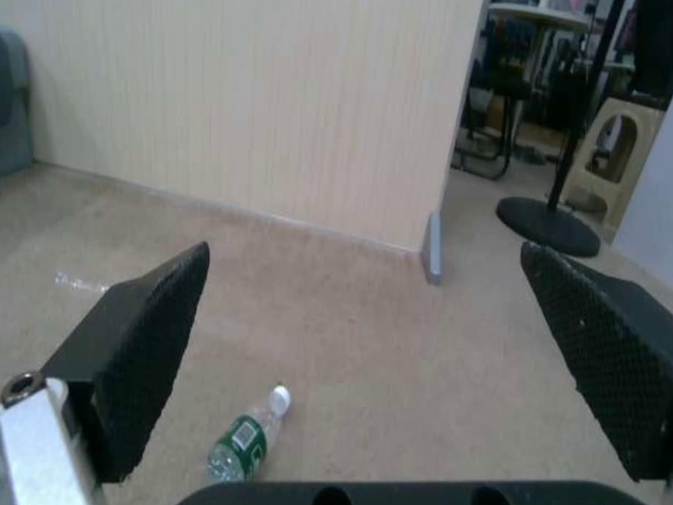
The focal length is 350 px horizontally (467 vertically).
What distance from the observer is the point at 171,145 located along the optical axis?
1.068 m

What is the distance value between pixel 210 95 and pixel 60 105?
47.6cm

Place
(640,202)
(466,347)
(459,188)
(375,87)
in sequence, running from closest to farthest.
(466,347), (375,87), (640,202), (459,188)

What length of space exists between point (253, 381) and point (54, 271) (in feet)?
1.605

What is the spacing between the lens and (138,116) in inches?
41.15

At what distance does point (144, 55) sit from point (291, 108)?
1.396 ft

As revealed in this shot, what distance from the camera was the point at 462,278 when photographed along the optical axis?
1035mm

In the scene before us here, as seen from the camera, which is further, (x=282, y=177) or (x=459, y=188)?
(x=459, y=188)

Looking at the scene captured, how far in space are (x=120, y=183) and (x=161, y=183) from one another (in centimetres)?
12.8

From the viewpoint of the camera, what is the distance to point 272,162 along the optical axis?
1.055m

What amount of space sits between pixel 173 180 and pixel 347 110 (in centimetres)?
57.3

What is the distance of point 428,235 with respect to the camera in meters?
1.054

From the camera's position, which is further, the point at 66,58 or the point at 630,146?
the point at 630,146

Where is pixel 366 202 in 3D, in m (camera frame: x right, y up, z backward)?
(0.088, 0.113, -1.071)

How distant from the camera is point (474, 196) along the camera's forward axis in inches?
65.71

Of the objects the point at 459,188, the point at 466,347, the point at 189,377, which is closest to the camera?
the point at 189,377

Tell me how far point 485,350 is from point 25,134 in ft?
4.455

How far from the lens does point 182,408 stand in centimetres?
55.0

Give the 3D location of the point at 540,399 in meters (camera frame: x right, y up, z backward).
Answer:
(0.402, -0.218, -0.701)

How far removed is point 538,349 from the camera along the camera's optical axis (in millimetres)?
830

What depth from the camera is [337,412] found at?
59.7cm

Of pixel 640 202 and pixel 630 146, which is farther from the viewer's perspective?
pixel 630 146

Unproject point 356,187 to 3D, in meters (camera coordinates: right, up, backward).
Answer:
(0.057, 0.144, -1.058)
